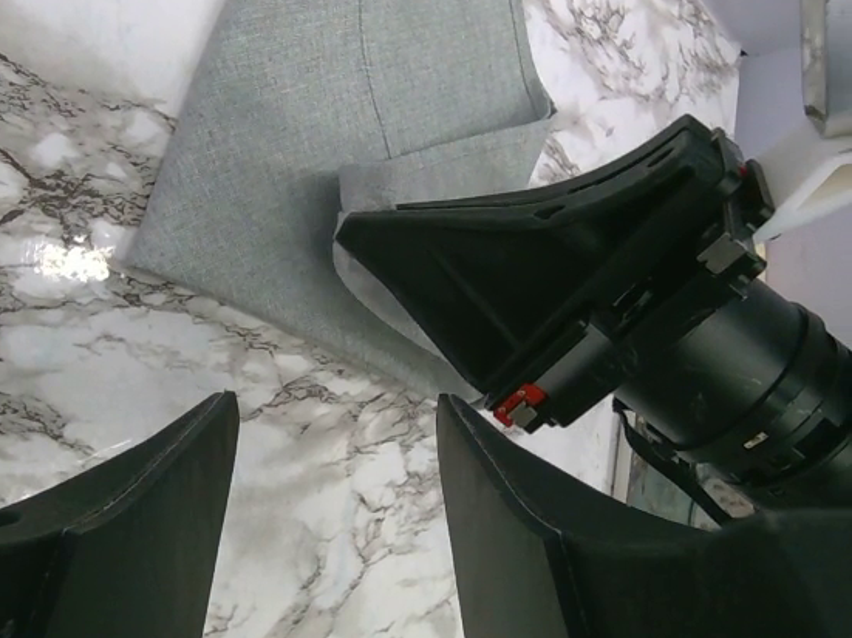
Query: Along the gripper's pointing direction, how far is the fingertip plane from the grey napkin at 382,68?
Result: 239 mm
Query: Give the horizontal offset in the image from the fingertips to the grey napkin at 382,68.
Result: right: 18 mm
